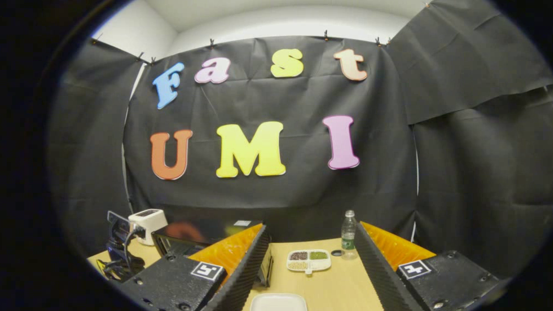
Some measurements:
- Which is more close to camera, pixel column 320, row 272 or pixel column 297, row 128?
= pixel column 320, row 272
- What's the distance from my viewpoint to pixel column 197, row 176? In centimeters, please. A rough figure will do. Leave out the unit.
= 90
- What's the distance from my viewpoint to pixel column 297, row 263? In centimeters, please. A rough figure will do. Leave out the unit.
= 55
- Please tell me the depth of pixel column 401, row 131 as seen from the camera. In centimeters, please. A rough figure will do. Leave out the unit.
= 84
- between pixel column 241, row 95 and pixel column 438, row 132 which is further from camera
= pixel column 241, row 95
